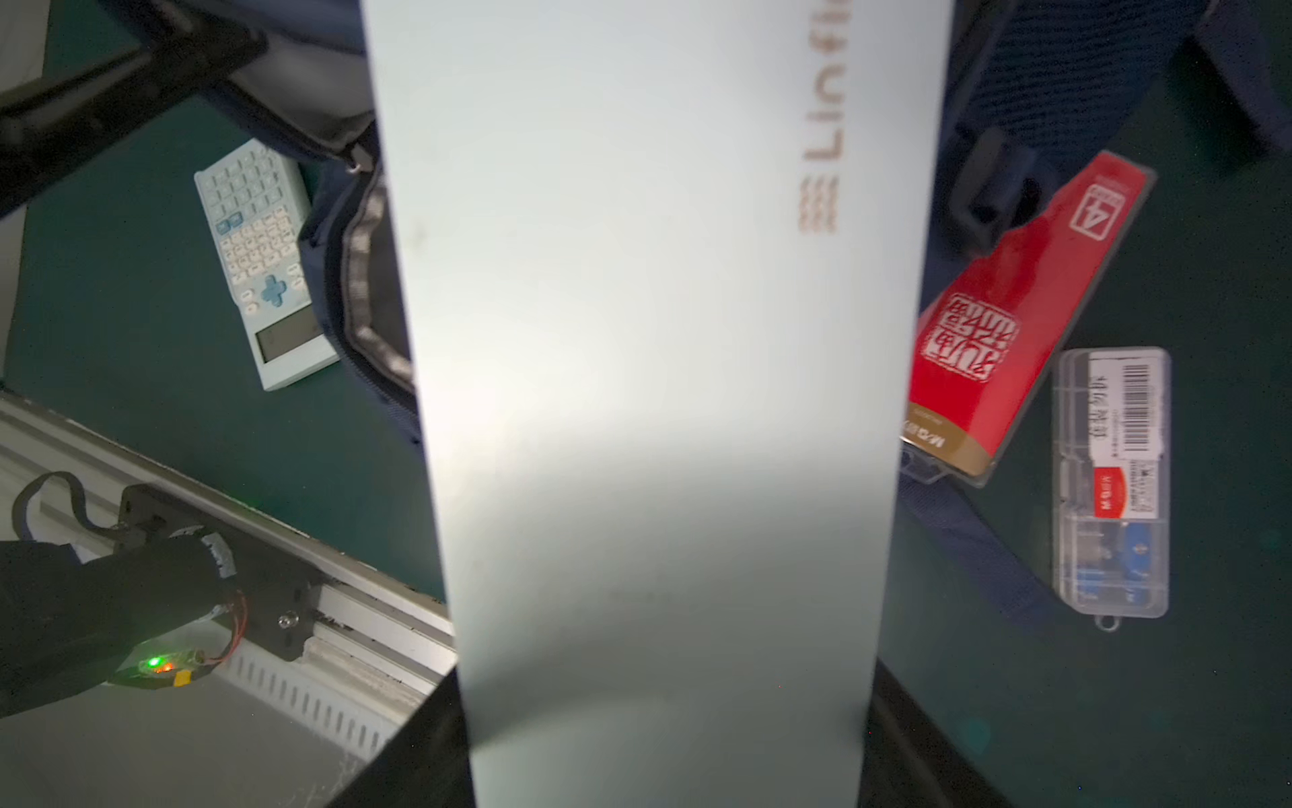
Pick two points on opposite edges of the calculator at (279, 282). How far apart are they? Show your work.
Physical size: about 17.1 cm
Endpoints: (238, 148), (307, 374)
Apparent size = sqrt((307 - 238)^2 + (374 - 148)^2) = 236 px
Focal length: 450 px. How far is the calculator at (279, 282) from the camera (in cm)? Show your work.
Distance = focal length * physical size / apparent size = 450 * 17.1 / 236 = 32.6 cm
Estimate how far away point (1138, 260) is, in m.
0.228
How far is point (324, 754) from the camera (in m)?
0.365
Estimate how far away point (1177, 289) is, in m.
0.225
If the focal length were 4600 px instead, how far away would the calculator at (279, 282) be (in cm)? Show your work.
Distance = focal length * physical size / apparent size = 4600 * 17.1 / 236 = 333.3 cm
